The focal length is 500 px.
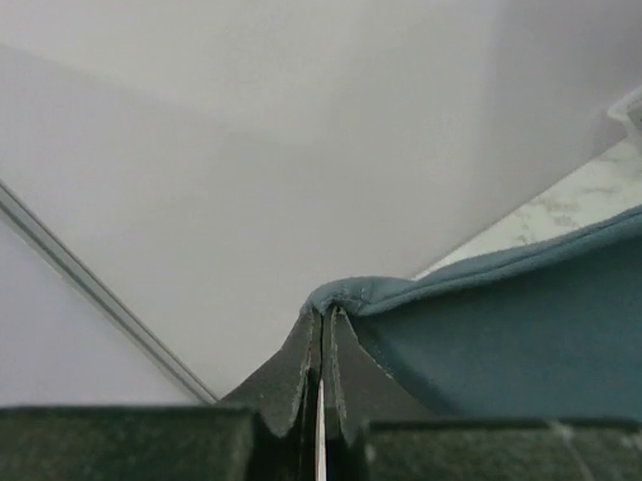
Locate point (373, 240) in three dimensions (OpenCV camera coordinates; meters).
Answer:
(0.102, 0.000, 0.968)

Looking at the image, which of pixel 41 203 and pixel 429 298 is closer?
pixel 429 298

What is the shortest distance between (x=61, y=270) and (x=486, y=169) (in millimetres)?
786

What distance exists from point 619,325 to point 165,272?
80.8 cm

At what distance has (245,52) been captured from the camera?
0.77 m

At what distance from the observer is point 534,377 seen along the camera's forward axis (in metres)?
0.15

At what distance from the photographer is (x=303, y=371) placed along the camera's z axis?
0.09 meters

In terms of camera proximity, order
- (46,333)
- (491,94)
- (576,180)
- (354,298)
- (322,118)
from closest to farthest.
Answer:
(354,298)
(46,333)
(322,118)
(491,94)
(576,180)

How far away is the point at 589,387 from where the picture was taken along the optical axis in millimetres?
157

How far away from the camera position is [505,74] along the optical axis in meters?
0.90

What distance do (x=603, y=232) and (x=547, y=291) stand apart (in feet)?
0.08

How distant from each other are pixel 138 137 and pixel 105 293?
0.902 ft

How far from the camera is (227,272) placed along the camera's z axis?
0.91m

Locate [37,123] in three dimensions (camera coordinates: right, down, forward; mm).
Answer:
(-412, -169, 725)

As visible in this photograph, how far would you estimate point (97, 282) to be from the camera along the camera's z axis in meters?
0.84

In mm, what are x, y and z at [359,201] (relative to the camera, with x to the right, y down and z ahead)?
(72, -72, 925)

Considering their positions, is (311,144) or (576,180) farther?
(576,180)

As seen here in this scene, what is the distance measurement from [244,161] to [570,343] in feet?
2.39

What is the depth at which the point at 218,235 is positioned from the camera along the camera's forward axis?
0.88m

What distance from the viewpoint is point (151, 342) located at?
0.91 meters

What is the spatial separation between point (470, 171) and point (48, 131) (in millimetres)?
728

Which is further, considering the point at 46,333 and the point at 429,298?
the point at 46,333

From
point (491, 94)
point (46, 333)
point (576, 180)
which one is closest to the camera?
point (46, 333)
